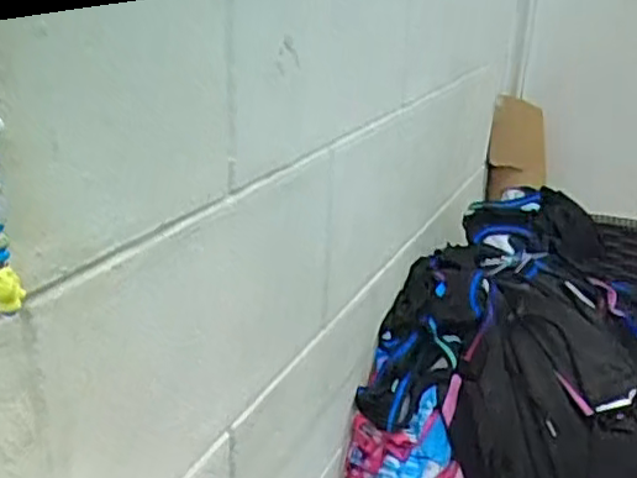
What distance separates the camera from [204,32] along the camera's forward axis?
51.9 cm

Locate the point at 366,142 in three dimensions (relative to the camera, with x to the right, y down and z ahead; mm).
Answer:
(69, -140, 1091)

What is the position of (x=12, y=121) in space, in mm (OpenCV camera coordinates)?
(-148, -57, 362)

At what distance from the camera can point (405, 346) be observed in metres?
1.002

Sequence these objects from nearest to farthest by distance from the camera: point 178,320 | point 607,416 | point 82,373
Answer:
point 82,373 < point 178,320 < point 607,416

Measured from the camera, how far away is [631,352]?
1066 millimetres

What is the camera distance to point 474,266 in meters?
1.093

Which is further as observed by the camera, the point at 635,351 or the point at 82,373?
the point at 635,351

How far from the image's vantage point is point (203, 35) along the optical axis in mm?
521

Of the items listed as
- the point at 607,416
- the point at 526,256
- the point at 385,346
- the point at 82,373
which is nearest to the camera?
the point at 82,373

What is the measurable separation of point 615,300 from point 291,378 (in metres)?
0.607

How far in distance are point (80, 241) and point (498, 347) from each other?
0.655m

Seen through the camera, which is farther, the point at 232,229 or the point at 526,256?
the point at 526,256

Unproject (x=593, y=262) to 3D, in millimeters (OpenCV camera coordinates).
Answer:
(424, 36, 1166)

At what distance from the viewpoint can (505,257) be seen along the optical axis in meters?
1.105

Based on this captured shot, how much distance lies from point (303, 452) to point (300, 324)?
0.551 ft

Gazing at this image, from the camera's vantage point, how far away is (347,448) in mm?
974

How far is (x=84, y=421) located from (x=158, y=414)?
8.9cm

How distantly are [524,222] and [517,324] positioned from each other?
9.41 inches

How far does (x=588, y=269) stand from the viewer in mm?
1153

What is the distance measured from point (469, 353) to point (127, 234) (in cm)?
61.1

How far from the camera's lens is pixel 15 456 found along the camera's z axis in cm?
39.9

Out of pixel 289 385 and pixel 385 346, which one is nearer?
pixel 289 385
